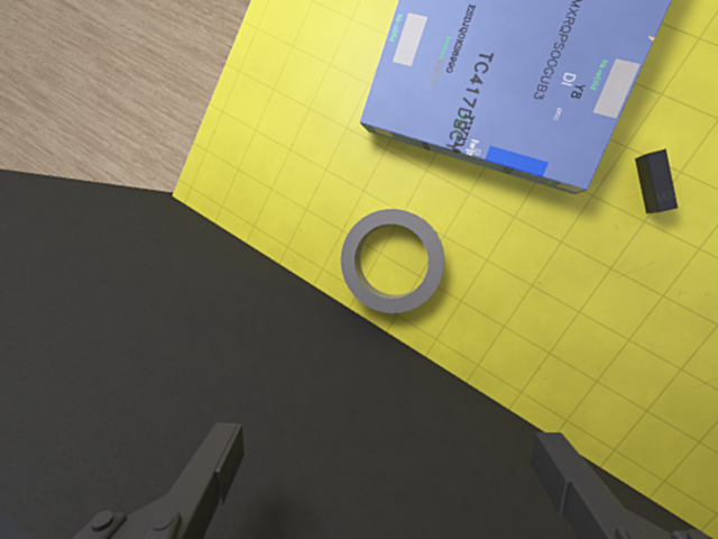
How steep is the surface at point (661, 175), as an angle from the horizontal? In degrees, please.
0
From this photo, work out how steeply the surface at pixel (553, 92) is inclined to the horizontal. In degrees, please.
0
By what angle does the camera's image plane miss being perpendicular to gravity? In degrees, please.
16
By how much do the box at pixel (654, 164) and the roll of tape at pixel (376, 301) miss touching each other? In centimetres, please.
18.0
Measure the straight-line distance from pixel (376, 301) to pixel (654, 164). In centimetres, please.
27.0
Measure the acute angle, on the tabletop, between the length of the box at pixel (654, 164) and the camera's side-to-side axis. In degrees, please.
76
